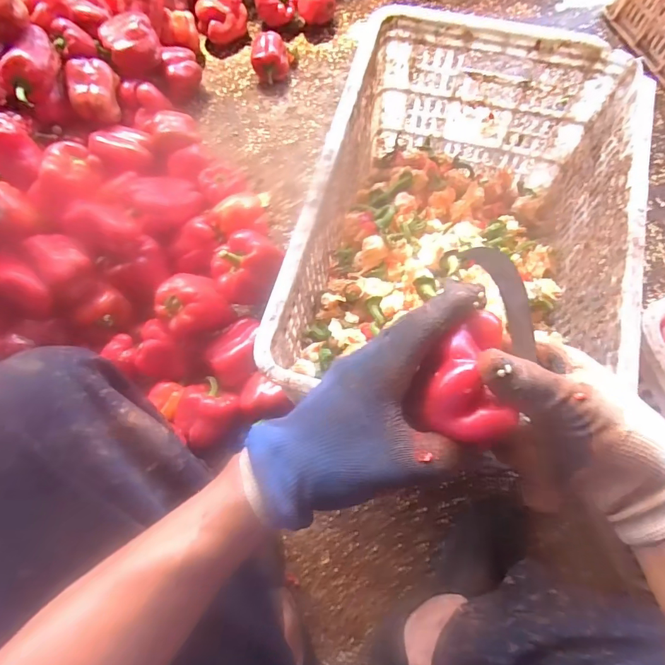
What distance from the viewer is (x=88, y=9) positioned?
81.7cm

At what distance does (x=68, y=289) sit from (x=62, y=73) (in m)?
0.426

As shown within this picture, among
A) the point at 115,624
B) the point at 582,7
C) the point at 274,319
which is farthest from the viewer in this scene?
the point at 582,7

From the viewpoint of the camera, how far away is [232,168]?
82.2 centimetres

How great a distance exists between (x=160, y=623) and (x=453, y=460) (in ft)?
0.633

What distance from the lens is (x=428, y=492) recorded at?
65.4 centimetres

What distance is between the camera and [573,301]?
558 millimetres

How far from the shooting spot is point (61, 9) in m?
0.791

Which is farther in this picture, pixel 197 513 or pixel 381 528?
pixel 381 528

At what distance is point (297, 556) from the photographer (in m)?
0.624

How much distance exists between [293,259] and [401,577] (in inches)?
18.77

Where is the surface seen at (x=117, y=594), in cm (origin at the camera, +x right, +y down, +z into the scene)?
(-11.8, 14.4, 24.0)

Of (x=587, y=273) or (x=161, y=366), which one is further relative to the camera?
(x=161, y=366)

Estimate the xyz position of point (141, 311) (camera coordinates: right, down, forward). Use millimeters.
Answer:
(-321, -34, 732)

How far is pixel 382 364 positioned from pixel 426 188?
507 mm

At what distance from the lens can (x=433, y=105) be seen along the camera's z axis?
0.679 m

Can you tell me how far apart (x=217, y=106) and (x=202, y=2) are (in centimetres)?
22.4

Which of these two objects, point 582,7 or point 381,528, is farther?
point 582,7

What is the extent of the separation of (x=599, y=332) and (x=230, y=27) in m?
0.950

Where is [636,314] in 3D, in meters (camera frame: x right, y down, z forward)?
(0.299, -0.018, 0.430)

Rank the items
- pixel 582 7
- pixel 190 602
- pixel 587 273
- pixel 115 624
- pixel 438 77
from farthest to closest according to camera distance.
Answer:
pixel 582 7 > pixel 438 77 > pixel 587 273 > pixel 190 602 > pixel 115 624

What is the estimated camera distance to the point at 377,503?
0.649 meters

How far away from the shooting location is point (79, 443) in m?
0.283
